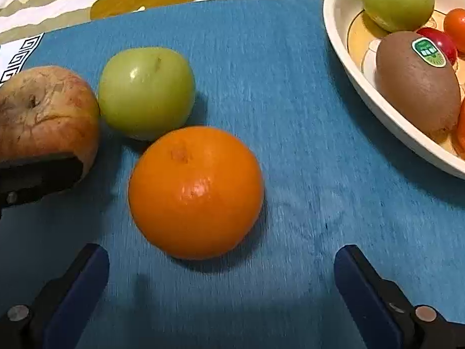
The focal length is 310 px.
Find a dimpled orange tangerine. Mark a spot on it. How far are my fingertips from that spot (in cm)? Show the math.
Where the fingertips would meet: at (221, 252), depth ≈ 12.9 cm
Dimpled orange tangerine: at (195, 191), depth ≈ 11.2 cm
Forward = object depth - fingertip depth = 11.2 - 12.9 = -1.7 cm
Right of the fingertips ≈ -1.0 cm
Down from the fingertips ≈ -2.8 cm
Straight-line distance = sqrt(forward^2 + right^2 + down^2) = sqrt((-1.7)^2 + (-1.0)^2 + (-2.8)^2) = 3.4 cm
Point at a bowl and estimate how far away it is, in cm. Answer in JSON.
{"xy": [348, 25], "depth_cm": 18.7}
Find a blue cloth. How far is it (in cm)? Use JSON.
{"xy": [262, 313], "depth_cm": 12.9}
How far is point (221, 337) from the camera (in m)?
0.13
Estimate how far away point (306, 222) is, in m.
0.14
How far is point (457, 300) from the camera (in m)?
0.11
